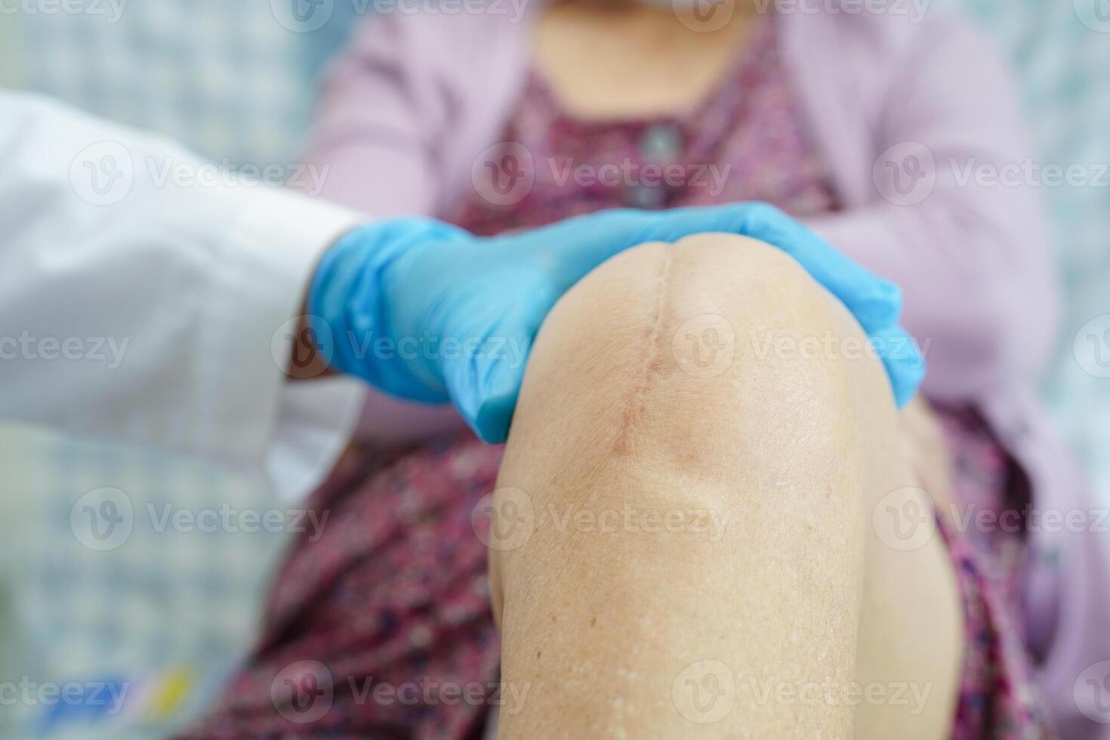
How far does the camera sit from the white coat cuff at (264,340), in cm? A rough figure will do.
Roughly 50 cm.
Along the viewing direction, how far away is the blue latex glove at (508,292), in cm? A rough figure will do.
About 44 cm.
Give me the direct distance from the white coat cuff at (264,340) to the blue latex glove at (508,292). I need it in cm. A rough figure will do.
About 12 cm, straight-line.
